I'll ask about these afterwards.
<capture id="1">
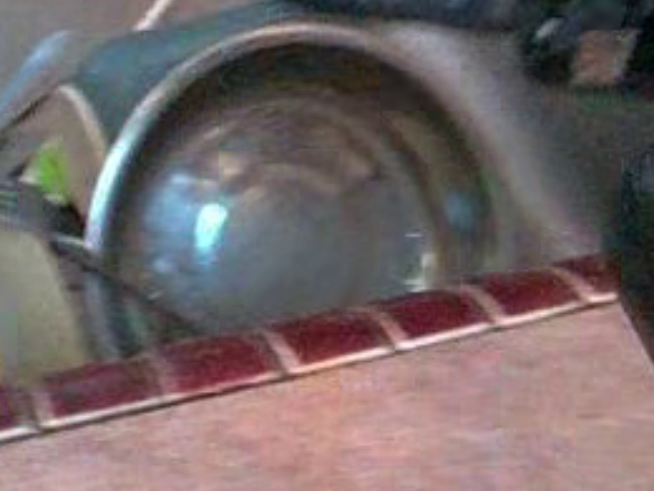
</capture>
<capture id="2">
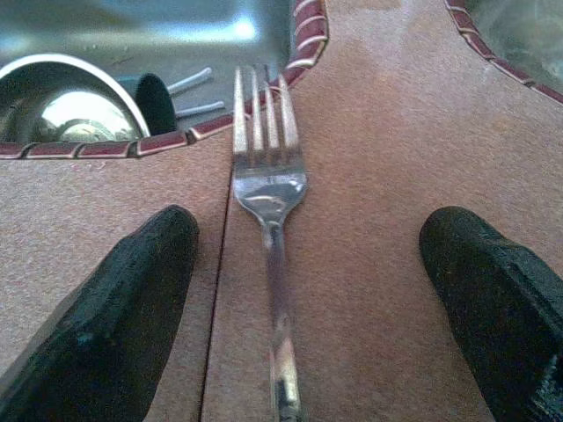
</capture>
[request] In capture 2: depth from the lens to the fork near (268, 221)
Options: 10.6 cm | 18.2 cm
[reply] 10.6 cm
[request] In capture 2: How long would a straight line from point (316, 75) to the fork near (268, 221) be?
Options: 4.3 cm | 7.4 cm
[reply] 7.4 cm
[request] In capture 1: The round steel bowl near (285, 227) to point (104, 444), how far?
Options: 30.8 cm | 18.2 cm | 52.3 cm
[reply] 18.2 cm
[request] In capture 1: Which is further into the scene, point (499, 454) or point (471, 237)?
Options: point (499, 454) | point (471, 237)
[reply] point (471, 237)
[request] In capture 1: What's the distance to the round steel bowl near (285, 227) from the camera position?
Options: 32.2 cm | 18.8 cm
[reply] 32.2 cm
